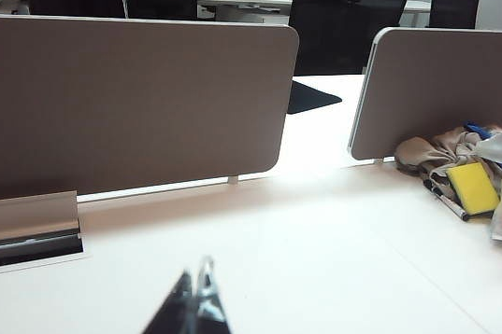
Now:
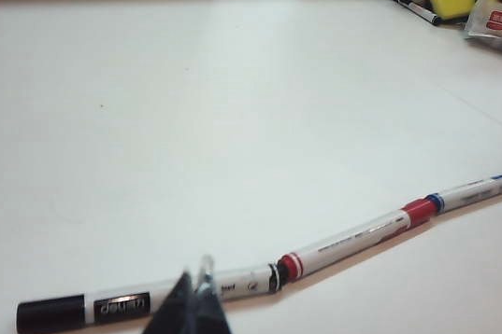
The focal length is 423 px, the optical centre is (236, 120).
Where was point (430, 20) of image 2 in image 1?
[459, 215]
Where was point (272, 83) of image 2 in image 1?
[311, 310]
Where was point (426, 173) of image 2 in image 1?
out of view
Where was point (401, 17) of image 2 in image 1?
[434, 211]
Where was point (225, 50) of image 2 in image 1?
[276, 271]
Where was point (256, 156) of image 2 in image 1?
out of view
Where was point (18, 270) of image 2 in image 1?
out of view
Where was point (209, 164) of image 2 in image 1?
out of view
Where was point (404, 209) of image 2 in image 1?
out of view
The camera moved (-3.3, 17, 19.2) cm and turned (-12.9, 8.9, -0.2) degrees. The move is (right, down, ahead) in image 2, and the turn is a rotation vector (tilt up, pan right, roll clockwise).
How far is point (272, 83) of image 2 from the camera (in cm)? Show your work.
Match in image 1: (311, 310)
Lens distortion: small
Without the rotation = (311, 310) rotated by (12.9, -8.9, 0.2) degrees = (241, 203)
Shift in y = 203 - 83 = 120 px
Pixels from centre = 203 - 120 = 83 px
Depth = (focal length × move down - pixels from centre × move ahead) / shift = (423 × 17 - 83 × 19.2) / 120 = (7191 - 1593.6) / 120 = 5597.4 / 120 = 46.6 cm
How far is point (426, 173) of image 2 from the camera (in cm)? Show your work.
Match in image 1: out of view, so can't triangulate
Estimated depth ≈ 38.5 cm
